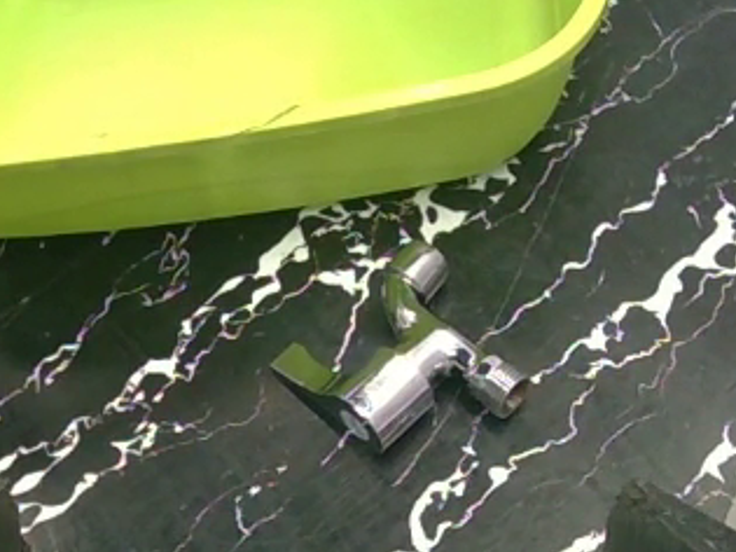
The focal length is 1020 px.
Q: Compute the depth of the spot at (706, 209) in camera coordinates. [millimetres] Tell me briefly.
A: 432 millimetres or so.
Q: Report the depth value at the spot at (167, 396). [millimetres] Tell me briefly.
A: Close to 417 millimetres.
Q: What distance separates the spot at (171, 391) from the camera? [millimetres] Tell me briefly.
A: Depth: 419 millimetres.
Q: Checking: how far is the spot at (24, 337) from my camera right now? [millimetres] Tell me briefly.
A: Somewhere near 446 millimetres.
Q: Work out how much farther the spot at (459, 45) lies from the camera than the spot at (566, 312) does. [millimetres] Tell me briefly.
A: Estimated 93 millimetres.
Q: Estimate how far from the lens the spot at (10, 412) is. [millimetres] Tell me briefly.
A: It's roughly 425 millimetres from the lens.
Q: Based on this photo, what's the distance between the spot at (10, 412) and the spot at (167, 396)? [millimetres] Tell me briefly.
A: roughly 70 millimetres
